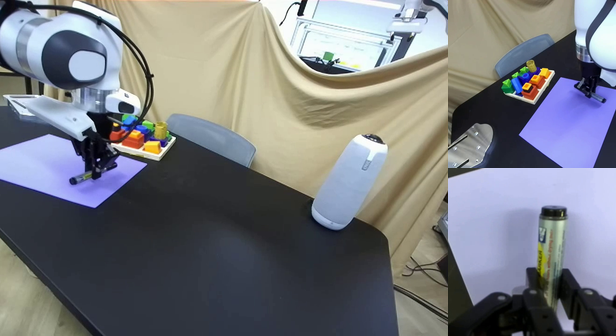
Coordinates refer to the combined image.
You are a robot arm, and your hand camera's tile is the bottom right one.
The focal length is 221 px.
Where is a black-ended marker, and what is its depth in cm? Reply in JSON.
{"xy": [552, 245], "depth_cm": 14.6}
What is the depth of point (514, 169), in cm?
15.7
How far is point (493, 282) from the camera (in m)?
0.192
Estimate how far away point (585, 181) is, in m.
0.165
